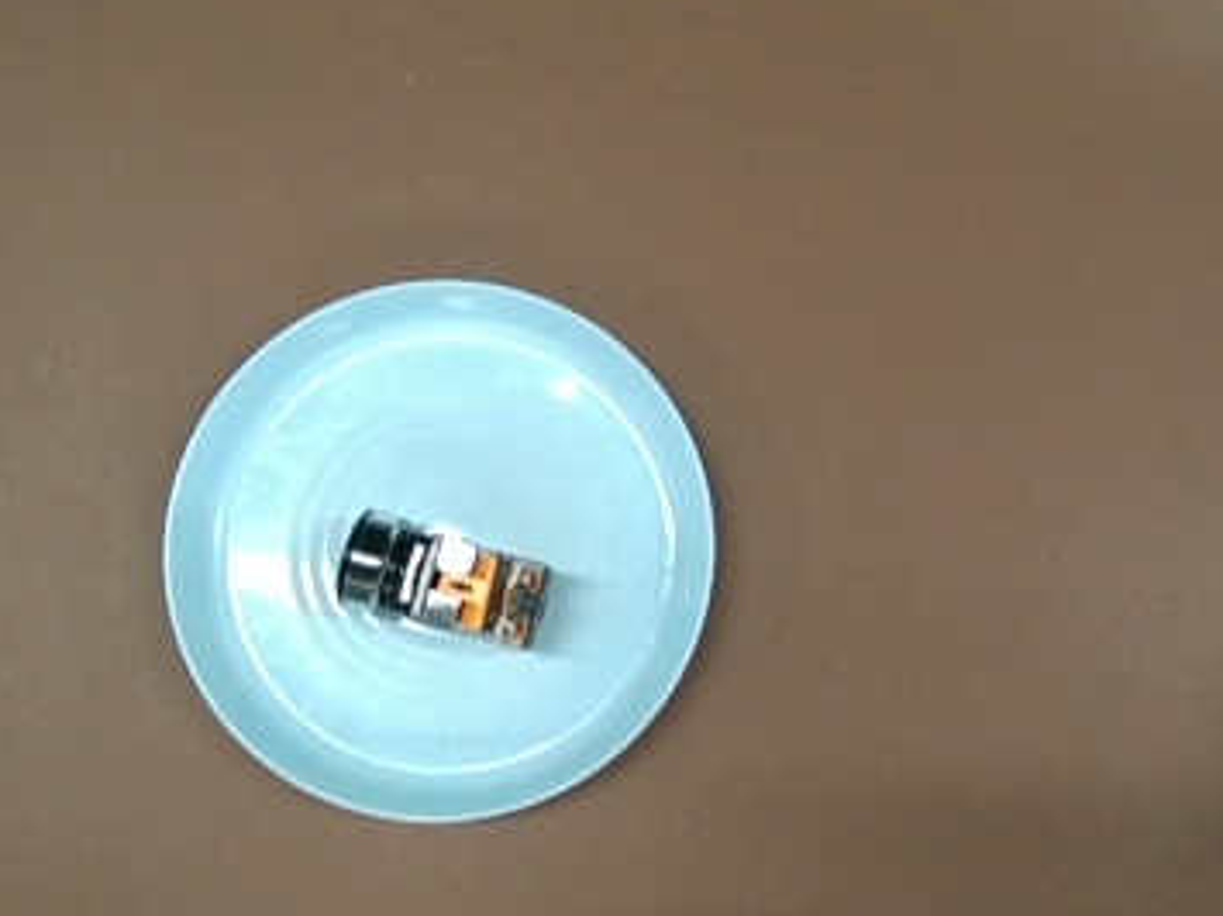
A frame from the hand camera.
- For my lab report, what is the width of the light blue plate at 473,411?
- The light blue plate at 473,411 measures 18.5 cm across.
